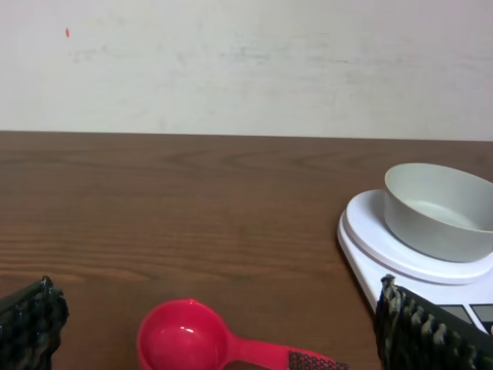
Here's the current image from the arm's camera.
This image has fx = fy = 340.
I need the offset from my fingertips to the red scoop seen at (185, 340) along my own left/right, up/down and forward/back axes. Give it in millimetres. My fingers reach the red scoop seen at (185, 340) once I move 29 mm left, 145 mm down and 104 mm forward.
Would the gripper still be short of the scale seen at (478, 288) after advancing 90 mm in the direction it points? Yes
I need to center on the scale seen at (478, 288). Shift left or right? The scale seen at (478, 288) is positioned to the gripper's right.
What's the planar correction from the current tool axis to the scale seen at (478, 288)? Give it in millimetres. To line the gripper up with the scale seen at (478, 288) in its own frame, it should move 228 mm right and 141 mm down.
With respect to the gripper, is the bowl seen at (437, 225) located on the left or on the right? In this image, the bowl seen at (437, 225) sits on the gripper's right.
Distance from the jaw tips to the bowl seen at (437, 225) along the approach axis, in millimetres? The approach depth from the fingertips to the bowl seen at (437, 225) is about 163 mm.
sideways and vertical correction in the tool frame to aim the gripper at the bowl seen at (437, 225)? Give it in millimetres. The sideways and vertical offset from the gripper's axis to the bowl seen at (437, 225) is 178 mm right and 80 mm down.
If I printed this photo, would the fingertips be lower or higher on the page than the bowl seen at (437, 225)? In the photo, the fingertips appear lower than the bowl seen at (437, 225).
